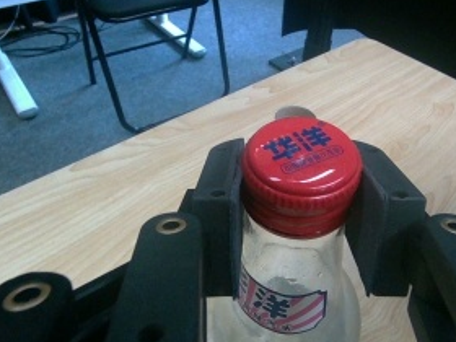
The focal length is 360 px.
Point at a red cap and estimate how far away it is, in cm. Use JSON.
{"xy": [300, 158], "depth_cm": 8.8}
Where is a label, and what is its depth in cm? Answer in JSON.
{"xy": [287, 315], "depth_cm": 9.6}
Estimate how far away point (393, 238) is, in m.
0.08
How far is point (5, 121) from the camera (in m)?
1.27
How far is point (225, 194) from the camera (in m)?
0.08
